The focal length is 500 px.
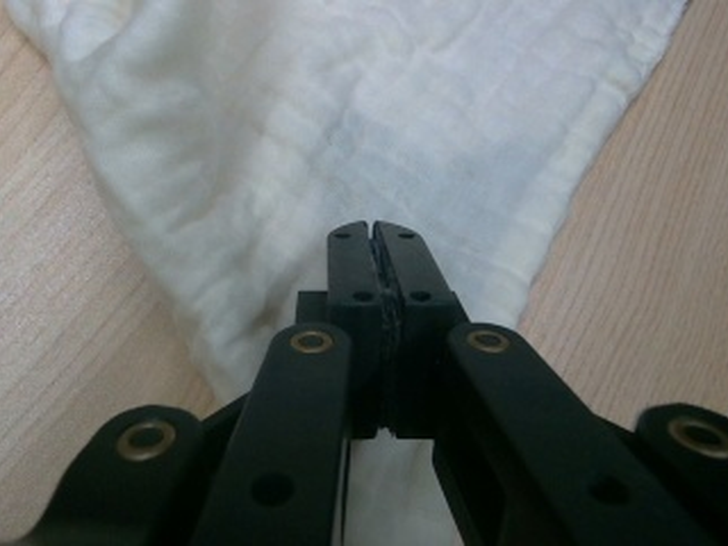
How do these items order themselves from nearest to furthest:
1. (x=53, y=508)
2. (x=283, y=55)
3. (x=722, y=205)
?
1. (x=53, y=508)
2. (x=283, y=55)
3. (x=722, y=205)

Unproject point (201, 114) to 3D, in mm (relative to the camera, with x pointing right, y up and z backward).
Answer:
(-35, 34, -104)

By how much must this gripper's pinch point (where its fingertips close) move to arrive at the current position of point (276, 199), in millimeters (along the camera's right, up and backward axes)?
(-23, 19, -1)

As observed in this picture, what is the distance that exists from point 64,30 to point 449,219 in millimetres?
95

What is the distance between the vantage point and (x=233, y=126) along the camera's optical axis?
0.373 feet

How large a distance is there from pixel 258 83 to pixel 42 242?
61 millimetres

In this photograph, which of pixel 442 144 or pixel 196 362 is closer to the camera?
pixel 196 362

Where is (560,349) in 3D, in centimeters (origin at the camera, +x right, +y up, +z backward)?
(4.7, -1.8, -12.0)

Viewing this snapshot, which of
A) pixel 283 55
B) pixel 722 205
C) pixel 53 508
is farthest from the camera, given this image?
pixel 722 205

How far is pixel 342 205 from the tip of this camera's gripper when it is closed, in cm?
2.0

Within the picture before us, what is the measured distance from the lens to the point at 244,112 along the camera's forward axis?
0.116m

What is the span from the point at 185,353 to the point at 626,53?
147mm

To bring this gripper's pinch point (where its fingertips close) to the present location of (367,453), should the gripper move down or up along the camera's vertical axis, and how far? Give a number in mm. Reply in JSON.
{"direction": "down", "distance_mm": 36}

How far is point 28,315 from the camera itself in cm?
9.5

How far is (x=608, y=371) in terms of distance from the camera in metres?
0.122

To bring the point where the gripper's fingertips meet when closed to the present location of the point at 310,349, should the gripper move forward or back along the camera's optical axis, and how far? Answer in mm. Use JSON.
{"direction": "back", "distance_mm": 39}

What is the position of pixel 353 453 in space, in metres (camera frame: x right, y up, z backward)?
(-0.002, -0.038, -0.103)

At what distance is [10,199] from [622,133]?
0.154 metres

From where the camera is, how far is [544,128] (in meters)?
0.135

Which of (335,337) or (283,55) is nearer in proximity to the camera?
(335,337)

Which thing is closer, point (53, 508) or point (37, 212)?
point (53, 508)

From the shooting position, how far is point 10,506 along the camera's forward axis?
87 mm

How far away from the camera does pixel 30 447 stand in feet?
0.294

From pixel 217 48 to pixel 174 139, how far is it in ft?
0.117

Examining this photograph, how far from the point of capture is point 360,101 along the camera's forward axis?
12.3 cm

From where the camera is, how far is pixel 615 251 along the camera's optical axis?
131 mm

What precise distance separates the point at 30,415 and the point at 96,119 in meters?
0.058
